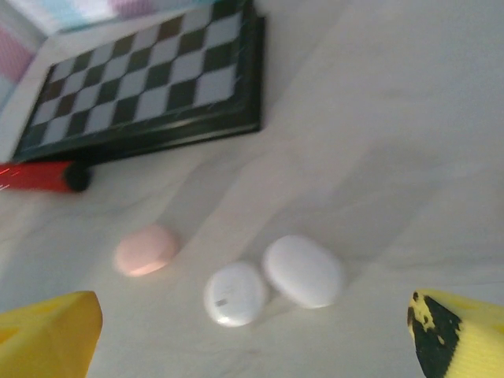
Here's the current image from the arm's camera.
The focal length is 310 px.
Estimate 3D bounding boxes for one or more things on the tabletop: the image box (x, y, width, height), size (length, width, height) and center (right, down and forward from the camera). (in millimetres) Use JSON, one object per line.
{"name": "pink oval soap", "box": [115, 224, 63, 52], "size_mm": [60, 38, 26], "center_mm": [-98, 62, 297]}

